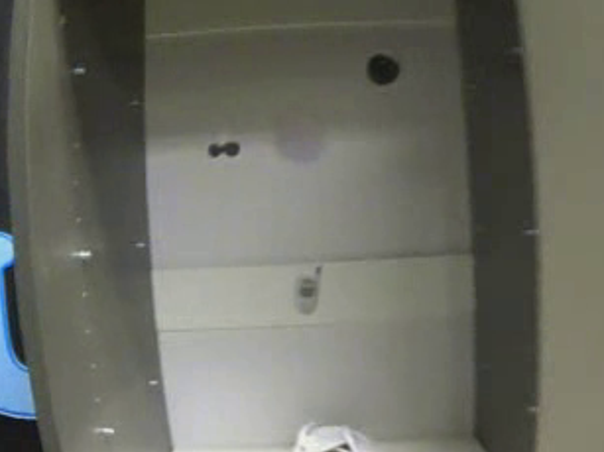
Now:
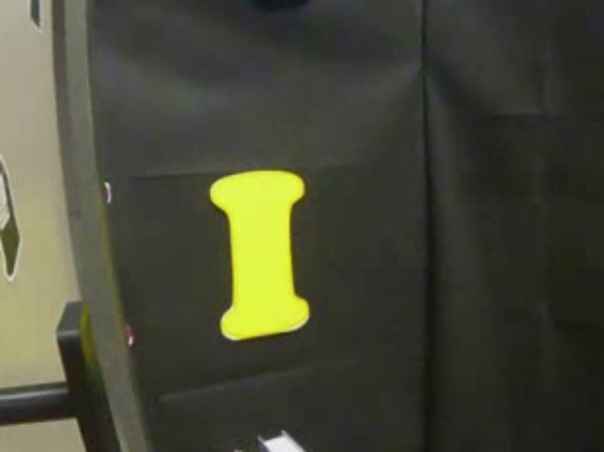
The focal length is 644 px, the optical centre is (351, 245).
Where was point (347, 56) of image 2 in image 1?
out of view
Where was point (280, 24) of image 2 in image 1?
out of view
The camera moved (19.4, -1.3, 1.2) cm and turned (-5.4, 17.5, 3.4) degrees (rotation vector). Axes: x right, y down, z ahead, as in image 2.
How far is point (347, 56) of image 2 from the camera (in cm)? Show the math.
In image 1: out of view, so can't triangulate
Depth by eye ≈ 100.0 cm
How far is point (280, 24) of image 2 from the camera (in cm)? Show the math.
In image 1: out of view, so can't triangulate
Depth by eye ≈ 93.8 cm
